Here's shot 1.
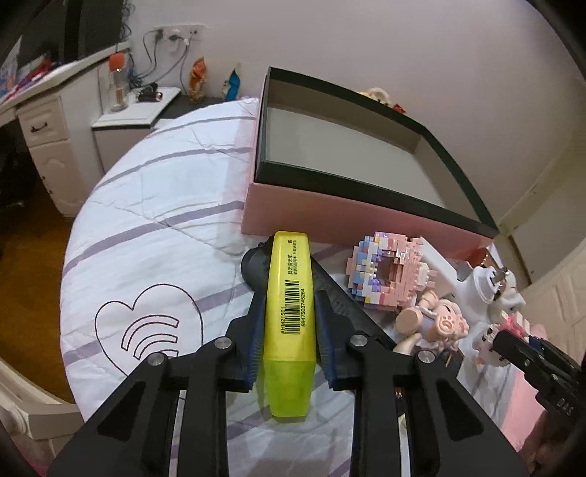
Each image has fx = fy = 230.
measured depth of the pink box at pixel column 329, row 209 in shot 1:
13.4 cm.
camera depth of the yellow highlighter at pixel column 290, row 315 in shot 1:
10.7 cm.
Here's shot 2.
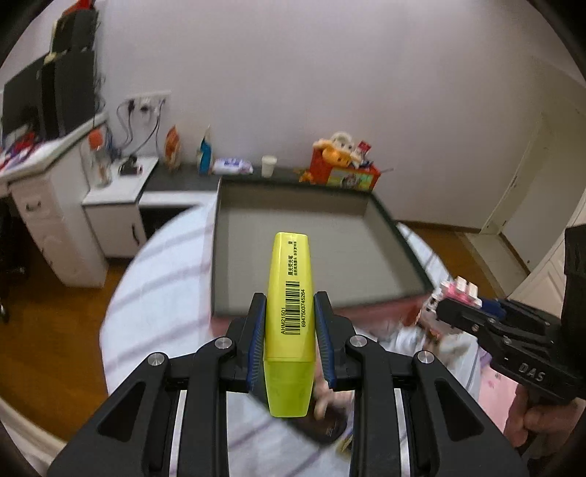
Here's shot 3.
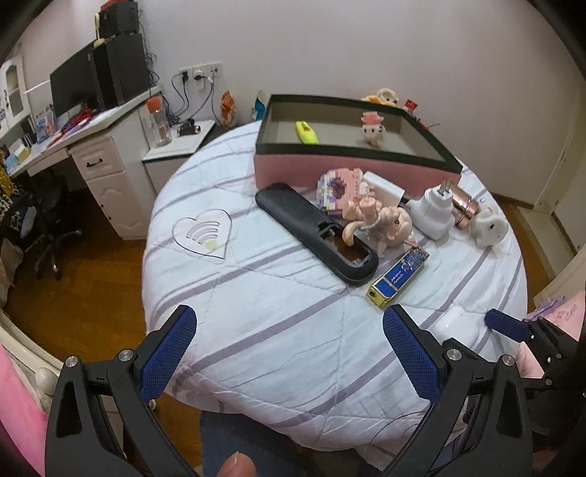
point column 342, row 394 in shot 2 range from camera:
16.3 cm.
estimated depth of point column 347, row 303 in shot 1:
12.8 cm.
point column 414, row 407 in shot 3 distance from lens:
11.4 cm.
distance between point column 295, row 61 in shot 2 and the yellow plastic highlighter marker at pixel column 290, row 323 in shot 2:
112.3 cm.
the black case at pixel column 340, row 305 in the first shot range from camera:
12.6 cm.
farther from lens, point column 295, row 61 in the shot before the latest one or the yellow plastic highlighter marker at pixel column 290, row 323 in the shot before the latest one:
Point column 295, row 61 in the shot before the latest one.
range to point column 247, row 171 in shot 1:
18.4 cm.
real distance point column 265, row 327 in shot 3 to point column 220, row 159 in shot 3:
24.9 cm.
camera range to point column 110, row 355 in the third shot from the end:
7.9 cm.
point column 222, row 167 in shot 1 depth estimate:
17.8 cm.
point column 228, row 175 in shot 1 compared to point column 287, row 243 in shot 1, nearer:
Point column 287, row 243 in shot 1.
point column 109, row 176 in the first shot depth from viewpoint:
14.2 cm.
